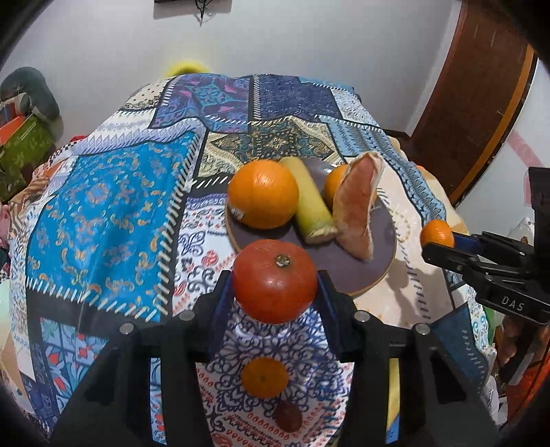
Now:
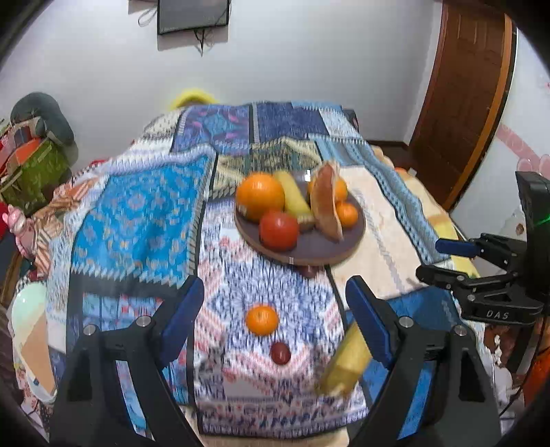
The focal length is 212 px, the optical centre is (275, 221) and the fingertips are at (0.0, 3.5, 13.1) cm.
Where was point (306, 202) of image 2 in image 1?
[325, 204]
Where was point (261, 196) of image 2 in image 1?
[266, 194]
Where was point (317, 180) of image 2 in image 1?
[348, 178]
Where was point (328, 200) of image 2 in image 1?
[361, 209]
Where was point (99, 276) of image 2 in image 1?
[53, 296]
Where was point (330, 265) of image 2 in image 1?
[354, 296]
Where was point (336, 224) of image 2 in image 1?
[367, 239]
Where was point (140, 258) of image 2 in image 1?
[97, 277]
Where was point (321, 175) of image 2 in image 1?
[355, 172]
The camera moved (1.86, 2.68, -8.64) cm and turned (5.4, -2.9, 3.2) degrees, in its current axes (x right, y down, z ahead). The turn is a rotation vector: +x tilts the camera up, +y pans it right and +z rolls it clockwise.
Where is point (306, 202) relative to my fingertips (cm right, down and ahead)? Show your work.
Same point in image 1: (325, 204)
Lens distortion: small
Without the rotation = (325, 204) rotated by (-5.4, 2.9, -3.2) degrees = (336, 221)
Disparity in x = 336 - 306 = 30 px
Pixels from centre = 336 - 275 = 61 px
Depth = (focal length * move right - pixels from centre * move ahead) / disparity = (212 * 1.86 - 61 * (-8.64)) / 30 = (394.32 - (-527.04)) / 30 = 921.36 / 30 = 30.7 cm
Right of the camera ≈ 4.4 cm
Down from the camera ≈ -2.9 cm
From the fingertips = (right, down, depth) - fingertips = (4.4, -2.9, 30.7) - (0.0, 3.5, 13.1) = (4.4, -6.4, 17.6) cm
If I closed now, would that point be between the fingertips? no
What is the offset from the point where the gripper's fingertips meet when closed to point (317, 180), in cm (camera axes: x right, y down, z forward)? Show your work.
Same point in image 1: (348, 178)
Lens distortion: small
Without the rotation = (348, 178) rotated by (-5.4, 2.9, -3.2) degrees = (357, 194)
Disparity in x = 357 - 317 = 40 px
Pixels from centre = 357 - 275 = 82 px
Depth = (focal length * move right - pixels from centre * move ahead) / disparity = (212 * 1.86 - 82 * (-8.64)) / 40 = (394.32 - (-708.48)) / 40 = 1102.8 / 40 = 27.6 cm
Right of the camera ≈ 5.5 cm
Down from the camera ≈ -5.5 cm
From the fingertips = (right, down, depth) - fingertips = (5.5, -5.5, 27.6) - (0.0, 3.5, 13.1) = (5.5, -9.0, 14.5) cm
If I closed now, would that point be between the fingertips? no
